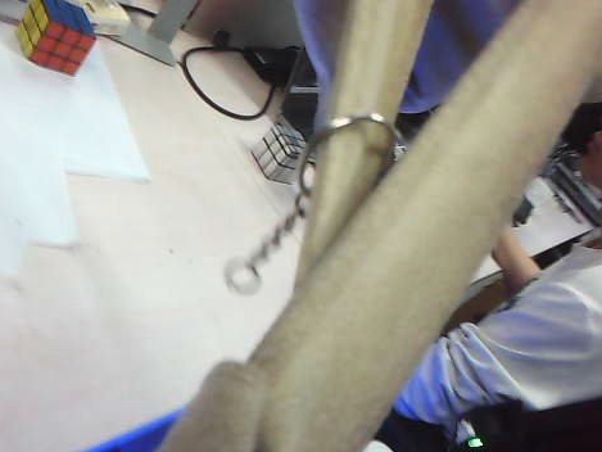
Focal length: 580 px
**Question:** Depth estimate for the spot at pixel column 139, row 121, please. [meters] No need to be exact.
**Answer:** Roughly 0.59 m.

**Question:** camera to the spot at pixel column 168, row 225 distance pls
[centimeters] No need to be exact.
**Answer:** The camera is 52 cm from the spot at pixel column 168, row 225.

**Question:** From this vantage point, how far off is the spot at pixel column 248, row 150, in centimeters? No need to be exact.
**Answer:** About 70 cm from the camera.

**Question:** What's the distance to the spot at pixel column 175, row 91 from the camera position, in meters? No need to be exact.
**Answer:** Close to 0.67 m.

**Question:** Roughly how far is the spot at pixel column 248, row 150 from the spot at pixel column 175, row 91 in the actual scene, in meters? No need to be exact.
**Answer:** 0.11 m or so.

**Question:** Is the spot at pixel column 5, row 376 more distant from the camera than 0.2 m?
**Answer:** Yep.

